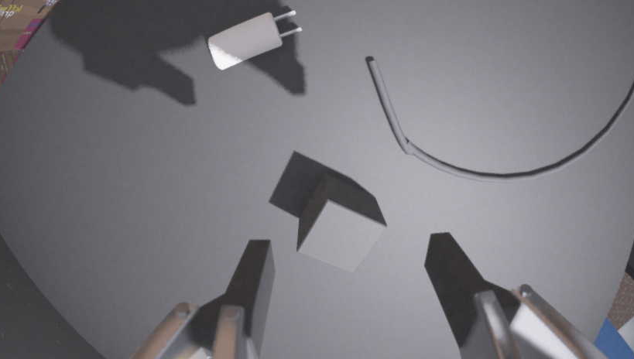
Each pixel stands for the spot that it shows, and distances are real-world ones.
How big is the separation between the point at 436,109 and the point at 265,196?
0.505ft

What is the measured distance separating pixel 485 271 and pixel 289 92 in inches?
10.82

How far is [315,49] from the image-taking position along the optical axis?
0.625 feet

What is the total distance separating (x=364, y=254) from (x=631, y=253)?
2.572m

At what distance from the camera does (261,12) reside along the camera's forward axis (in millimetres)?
179

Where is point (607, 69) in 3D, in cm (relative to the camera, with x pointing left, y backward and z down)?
(-31.1, -18.2, -11.9)

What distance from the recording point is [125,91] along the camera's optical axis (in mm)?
197

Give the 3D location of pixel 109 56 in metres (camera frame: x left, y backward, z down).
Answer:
(0.174, -0.184, -0.103)

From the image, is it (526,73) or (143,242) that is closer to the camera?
(526,73)

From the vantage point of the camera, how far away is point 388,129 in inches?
8.41

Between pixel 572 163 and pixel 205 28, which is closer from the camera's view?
pixel 205 28

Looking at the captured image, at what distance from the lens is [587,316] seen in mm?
350

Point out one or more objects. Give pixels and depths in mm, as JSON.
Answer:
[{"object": "plug", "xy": [247, 39], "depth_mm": 172}]

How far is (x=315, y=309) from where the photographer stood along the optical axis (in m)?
0.287

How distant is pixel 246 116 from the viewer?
0.209 metres

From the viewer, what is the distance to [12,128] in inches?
7.89

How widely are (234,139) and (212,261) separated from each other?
124 mm
